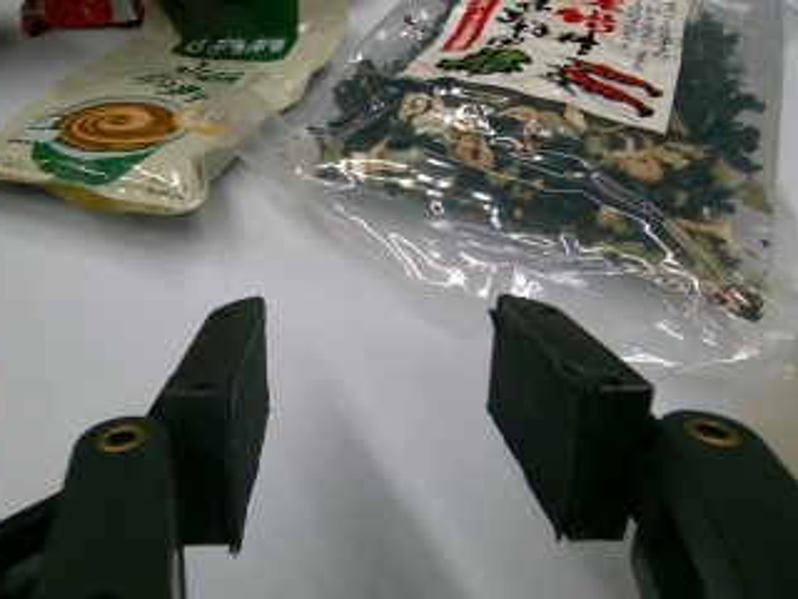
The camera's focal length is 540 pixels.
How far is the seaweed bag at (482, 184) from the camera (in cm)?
17.8
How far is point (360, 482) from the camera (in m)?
0.140
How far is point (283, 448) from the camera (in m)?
0.147
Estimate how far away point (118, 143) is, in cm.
21.6
